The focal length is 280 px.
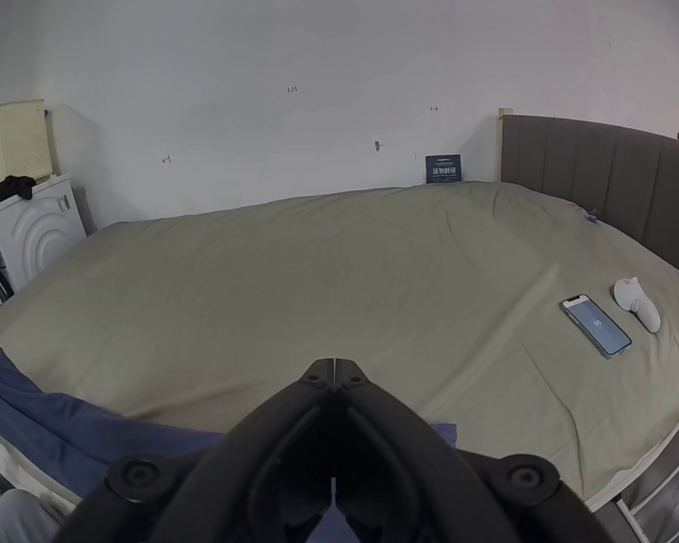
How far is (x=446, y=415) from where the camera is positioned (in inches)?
10.86

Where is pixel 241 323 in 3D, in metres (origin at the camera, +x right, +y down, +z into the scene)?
(-0.161, 0.089, 0.444)

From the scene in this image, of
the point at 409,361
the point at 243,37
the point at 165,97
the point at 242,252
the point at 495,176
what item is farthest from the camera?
the point at 495,176

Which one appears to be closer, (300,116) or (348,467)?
(348,467)

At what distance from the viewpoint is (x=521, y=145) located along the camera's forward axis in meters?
0.89

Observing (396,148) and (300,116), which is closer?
(300,116)

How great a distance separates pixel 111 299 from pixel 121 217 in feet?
3.19

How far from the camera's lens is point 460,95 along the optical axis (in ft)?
3.29

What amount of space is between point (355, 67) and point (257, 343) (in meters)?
1.10

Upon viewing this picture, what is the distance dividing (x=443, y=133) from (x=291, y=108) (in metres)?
0.68

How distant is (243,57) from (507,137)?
1.19 m

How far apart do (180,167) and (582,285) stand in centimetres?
147.7

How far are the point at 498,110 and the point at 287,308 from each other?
1.25m

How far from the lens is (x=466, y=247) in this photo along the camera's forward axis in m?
0.59

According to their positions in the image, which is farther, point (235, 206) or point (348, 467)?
point (235, 206)

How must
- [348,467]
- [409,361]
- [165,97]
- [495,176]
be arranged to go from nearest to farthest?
[348,467], [409,361], [165,97], [495,176]

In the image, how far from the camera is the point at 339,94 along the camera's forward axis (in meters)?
0.99

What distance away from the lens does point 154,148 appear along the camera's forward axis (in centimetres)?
103.5

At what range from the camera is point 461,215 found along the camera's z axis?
2.438 feet

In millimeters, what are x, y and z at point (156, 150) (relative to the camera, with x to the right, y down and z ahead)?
(-865, -543, 1042)

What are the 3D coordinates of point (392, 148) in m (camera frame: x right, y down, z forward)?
(0.235, -0.534, 1.119)

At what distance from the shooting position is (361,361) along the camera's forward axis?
36.2cm

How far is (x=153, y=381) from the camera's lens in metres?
0.34
